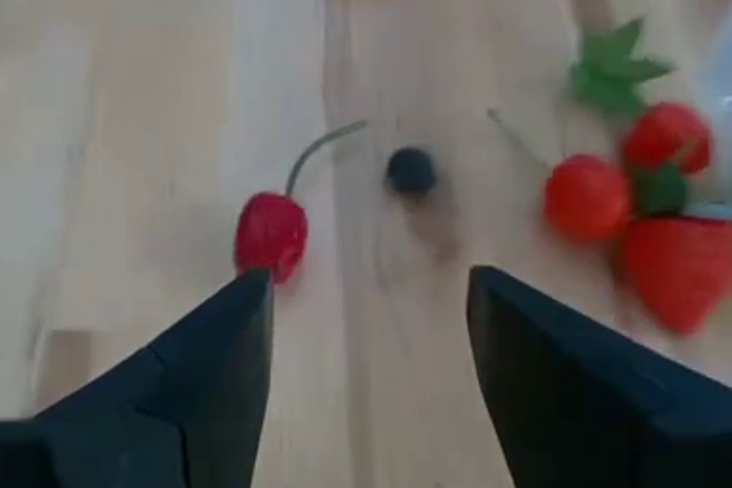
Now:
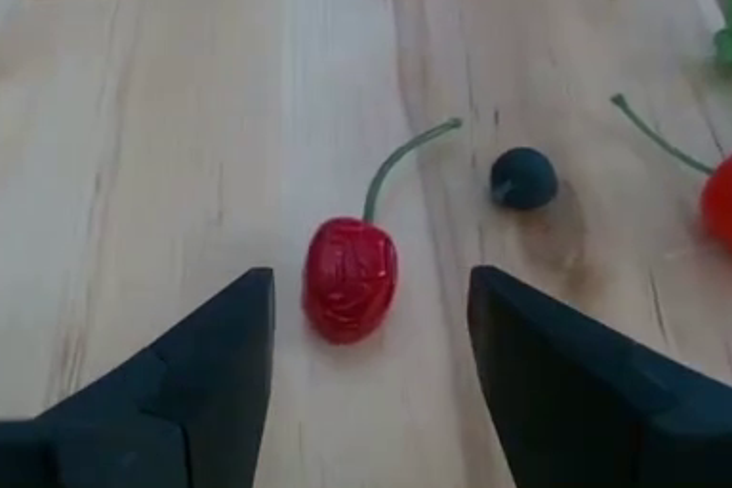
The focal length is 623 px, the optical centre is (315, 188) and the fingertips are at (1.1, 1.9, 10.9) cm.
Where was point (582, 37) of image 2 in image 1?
[473, 57]
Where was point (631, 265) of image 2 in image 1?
[487, 241]
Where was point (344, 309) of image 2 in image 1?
[265, 264]
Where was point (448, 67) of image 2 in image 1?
[364, 76]
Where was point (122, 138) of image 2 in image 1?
[93, 118]
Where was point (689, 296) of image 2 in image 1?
[526, 265]
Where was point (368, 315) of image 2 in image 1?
[283, 269]
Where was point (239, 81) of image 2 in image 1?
[193, 76]
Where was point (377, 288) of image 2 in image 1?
[291, 249]
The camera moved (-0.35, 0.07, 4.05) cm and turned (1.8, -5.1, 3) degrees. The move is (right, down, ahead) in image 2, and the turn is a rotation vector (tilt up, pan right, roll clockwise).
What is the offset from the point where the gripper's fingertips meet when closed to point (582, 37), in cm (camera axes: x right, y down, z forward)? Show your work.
Same point in image 1: (473, 57)
Lens distortion: small
With the camera's turn undone = (473, 57) rotated by (-1.8, 5.1, -3) degrees = (525, 64)
Parallax in x = 525 − 582 = -57 px
Pixels from centre = 525 − 315 = 210 px
Depth = (focal length × move right − pixels from centre × move ahead) / parallax = (623 × (-0.35) − 210 × 4.05) / (-57) = (-218.05 − 850.5) / (-57) = -1068.55 / (-57) = 18.7 cm
Right of the camera = (x − centre x) × depth / focal length = (582 − 315) × 18.7 / 623 = 8.0 cm
Down from the camera = (y − centre y) × depth / focal length = (37 − 188) × 18.7 / 623 = -4.5 cm
From the fingertips = (right, down, depth) − fingertips = (8.0, -4.5, 18.7) − (1.1, 1.9, 10.9) = (6.9, -6.4, 7.8) cm
Would the fingertips close on that exact spot? no
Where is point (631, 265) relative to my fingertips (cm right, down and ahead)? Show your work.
Same point in image 1: (487, 241)
Lens distortion: small
With the camera's turn undone = (487, 241) rotated by (-1.8, 5.1, -3) degrees = (552, 252)
Parallax in x = 552 − 631 = -79 px
Pixels from centre = 552 − 315 = 237 px
Depth = (focal length × move right − pixels from centre × move ahead) / parallax = (623 × (-0.35) − 237 × 4.05) / (-79) = (-218.05 − 959.85) / (-79) = -1177.9 / (-79) = 14.9 cm
Right of the camera = (x − centre x) × depth / focal length = (631 − 315) × 14.9 / 623 = 7.6 cm
Down from the camera = (y − centre y) × depth / focal length = (265 − 188) × 14.9 / 623 = 1.8 cm
From the fingertips = (right, down, depth) − fingertips = (7.6, 1.8, 14.9) − (1.1, 1.9, 10.9) = (6.5, -0.1, 4.0) cm
Would the fingertips close on that exact spot? no
